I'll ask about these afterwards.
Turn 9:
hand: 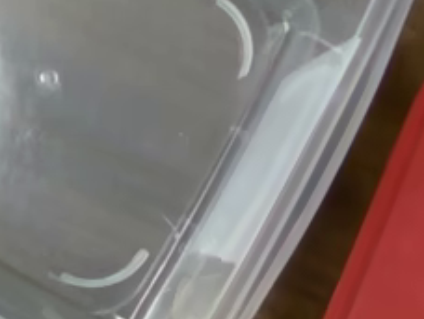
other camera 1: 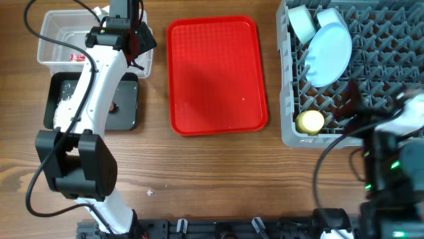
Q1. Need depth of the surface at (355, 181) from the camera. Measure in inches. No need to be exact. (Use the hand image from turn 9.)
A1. 11

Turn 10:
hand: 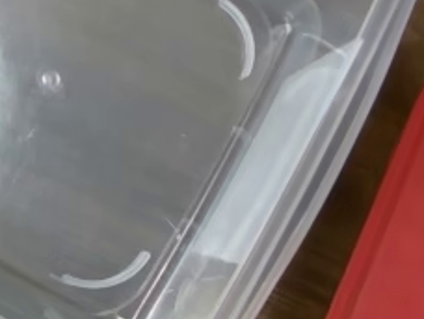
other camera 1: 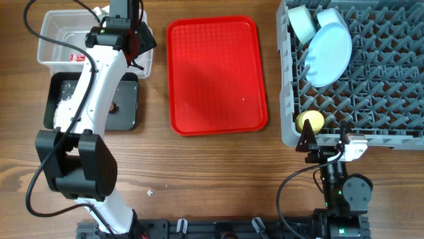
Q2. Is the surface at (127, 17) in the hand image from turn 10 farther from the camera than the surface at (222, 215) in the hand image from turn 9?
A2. yes

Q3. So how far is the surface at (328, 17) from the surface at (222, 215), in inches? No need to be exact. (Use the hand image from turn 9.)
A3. 4

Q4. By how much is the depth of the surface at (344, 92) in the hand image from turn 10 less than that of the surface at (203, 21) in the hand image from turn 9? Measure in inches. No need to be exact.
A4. 4

